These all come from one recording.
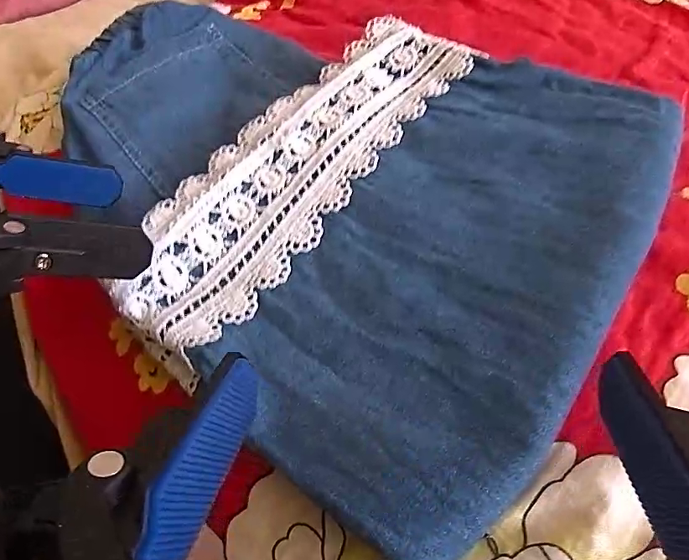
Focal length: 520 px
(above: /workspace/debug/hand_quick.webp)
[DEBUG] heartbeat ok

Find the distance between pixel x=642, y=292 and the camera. 0.175 metres or so.
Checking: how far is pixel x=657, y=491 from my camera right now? Maybe 0.075 metres.
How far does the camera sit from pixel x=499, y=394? That's 0.154 metres.
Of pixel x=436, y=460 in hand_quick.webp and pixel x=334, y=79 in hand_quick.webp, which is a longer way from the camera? Pixel x=334, y=79 in hand_quick.webp is further away.
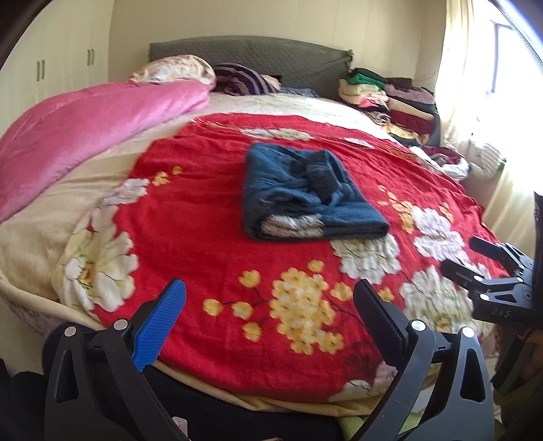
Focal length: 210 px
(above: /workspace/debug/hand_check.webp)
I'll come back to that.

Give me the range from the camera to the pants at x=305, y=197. Approximately 0.219 metres.
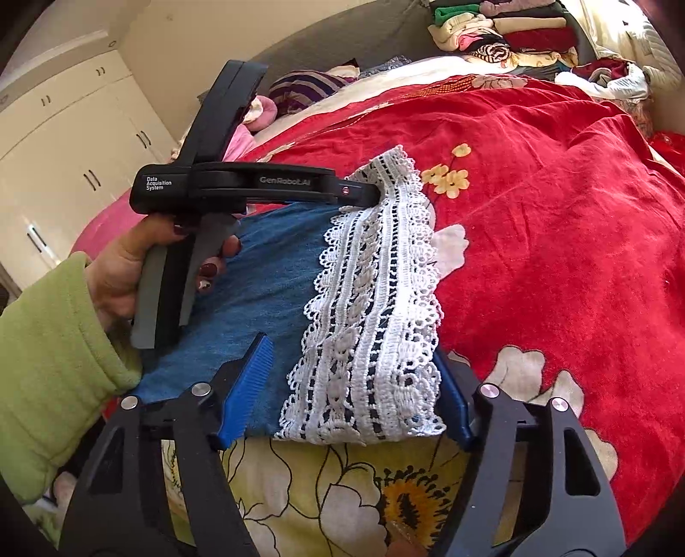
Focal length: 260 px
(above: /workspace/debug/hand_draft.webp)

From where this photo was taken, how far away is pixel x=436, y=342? Looks like 0.089 metres.
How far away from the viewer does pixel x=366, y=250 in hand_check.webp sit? It's 0.240 metres away.
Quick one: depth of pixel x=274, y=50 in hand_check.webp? Around 1.533 metres.
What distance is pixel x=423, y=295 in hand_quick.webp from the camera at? The camera is 0.182 metres from pixel x=423, y=295 in hand_quick.webp.
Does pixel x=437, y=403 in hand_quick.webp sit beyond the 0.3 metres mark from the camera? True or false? false
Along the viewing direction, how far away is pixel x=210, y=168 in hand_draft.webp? Approximately 0.119 metres.
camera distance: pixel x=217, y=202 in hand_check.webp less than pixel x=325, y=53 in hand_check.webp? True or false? true
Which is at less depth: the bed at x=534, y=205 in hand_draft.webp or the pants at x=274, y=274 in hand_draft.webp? Closer: the bed
